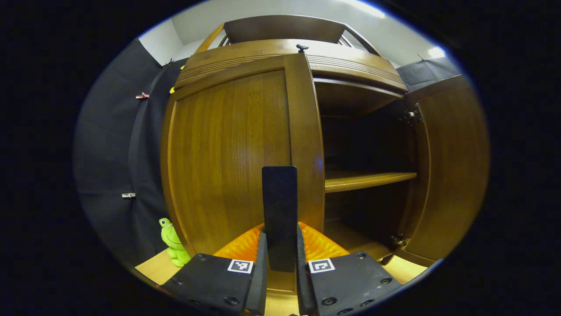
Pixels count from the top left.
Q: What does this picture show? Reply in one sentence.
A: A fisheye view from a gripper facing a brown wooden cabinet with its right door open, with dark cloth and a bright green object off to the left.
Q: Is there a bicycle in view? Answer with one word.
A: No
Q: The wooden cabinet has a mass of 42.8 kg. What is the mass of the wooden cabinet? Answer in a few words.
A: 42.8 kg
Q: How far away does the point at (312, 91) sit from the point where this was shot in centimetres? Just the number.
A: 16.7
Q: Give me the depth of the point at (318, 122). Measure in centimetres. Just the number.
A: 16.5
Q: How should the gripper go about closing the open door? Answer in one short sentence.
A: Push gently on the door near its free edge, away from the hinges, until it swings shut.
